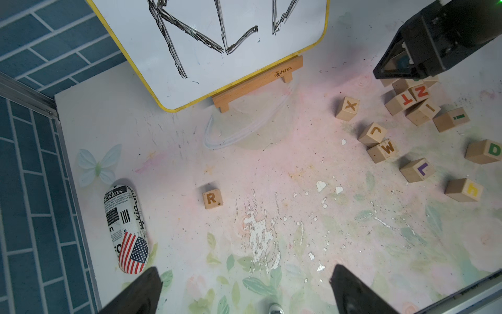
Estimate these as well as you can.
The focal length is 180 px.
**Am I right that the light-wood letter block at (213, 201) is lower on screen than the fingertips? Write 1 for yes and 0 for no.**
0.

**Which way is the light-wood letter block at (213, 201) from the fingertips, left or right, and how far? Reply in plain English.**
Lining my fingers up with the light-wood letter block at (213, 201) takes a sideways move of 6.0 centimeters to the left.

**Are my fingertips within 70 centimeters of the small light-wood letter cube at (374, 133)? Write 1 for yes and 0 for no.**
1

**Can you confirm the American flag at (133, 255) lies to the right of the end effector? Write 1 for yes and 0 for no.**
0

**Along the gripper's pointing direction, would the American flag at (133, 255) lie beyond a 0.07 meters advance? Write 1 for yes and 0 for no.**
1

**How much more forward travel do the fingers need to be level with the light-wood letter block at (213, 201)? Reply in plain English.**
The along-axis distance from the fingertips to the light-wood letter block at (213, 201) works out to 20.6 centimeters.

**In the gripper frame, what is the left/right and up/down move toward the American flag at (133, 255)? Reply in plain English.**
Aligning the claw with the American flag at (133, 255) in the tool frame takes 20.4 centimeters to the left and 18.9 centimeters down.

